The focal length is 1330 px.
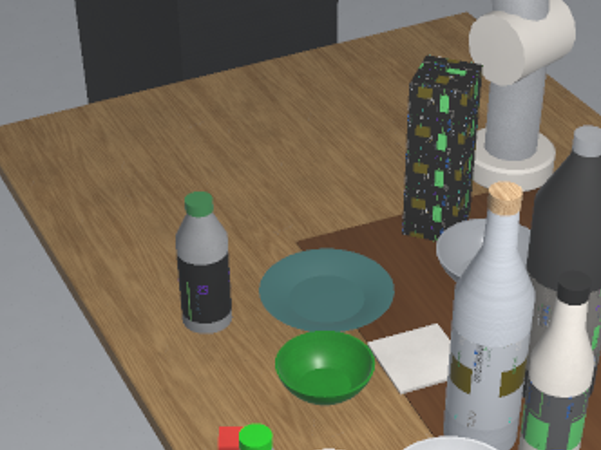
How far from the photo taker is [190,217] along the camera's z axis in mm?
1419

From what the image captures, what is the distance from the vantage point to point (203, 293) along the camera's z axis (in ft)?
4.775

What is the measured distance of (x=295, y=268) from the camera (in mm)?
1563

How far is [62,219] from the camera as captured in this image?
5.482 feet

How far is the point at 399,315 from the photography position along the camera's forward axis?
1.509 meters

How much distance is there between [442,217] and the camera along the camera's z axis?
159.9cm

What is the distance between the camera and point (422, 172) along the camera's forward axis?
1573 millimetres
